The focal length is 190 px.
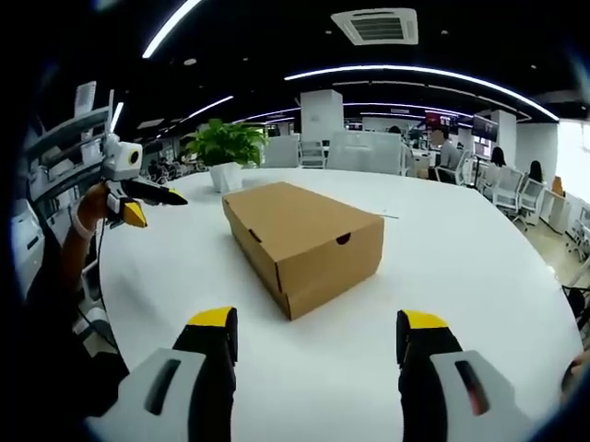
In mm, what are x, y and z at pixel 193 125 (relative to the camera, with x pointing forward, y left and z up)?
(4627, 3576, 3067)

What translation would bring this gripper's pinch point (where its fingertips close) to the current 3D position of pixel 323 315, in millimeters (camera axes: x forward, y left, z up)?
(97, -7, -58)

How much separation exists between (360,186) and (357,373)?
2.328ft

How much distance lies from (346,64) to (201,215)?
14.109 feet

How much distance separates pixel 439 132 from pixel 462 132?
1.727m

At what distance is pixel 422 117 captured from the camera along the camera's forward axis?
453.4 centimetres

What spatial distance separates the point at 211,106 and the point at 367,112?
14.833 feet

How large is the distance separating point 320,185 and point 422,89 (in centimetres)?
560.3

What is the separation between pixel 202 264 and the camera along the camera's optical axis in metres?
0.326

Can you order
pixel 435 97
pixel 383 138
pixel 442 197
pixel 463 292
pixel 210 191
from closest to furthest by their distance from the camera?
pixel 463 292 → pixel 442 197 → pixel 210 191 → pixel 383 138 → pixel 435 97

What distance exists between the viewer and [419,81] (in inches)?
132.15

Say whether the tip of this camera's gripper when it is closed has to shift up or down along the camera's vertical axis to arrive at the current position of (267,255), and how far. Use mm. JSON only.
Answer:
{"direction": "up", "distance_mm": 25}

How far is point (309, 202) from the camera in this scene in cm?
32.4

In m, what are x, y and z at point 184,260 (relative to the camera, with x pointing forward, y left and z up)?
(0.338, 0.257, -0.074)

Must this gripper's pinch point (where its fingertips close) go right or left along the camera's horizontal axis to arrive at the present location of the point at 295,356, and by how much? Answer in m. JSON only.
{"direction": "left", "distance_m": 0.026}

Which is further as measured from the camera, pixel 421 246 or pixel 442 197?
pixel 442 197

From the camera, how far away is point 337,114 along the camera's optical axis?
16.003 ft

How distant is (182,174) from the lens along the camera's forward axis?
4695mm

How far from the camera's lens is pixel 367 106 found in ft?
15.858

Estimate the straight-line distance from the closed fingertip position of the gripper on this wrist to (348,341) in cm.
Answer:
10.1

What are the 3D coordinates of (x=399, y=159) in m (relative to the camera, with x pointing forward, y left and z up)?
(1.017, -0.539, 0.387)

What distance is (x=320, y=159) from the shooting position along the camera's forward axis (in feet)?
11.624

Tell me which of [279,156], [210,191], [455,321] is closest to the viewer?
[455,321]

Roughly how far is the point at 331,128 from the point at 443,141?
11.440 feet

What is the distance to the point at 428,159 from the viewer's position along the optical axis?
8.000 ft

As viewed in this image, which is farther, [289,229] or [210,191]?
[210,191]

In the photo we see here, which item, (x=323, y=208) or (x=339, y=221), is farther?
(x=323, y=208)
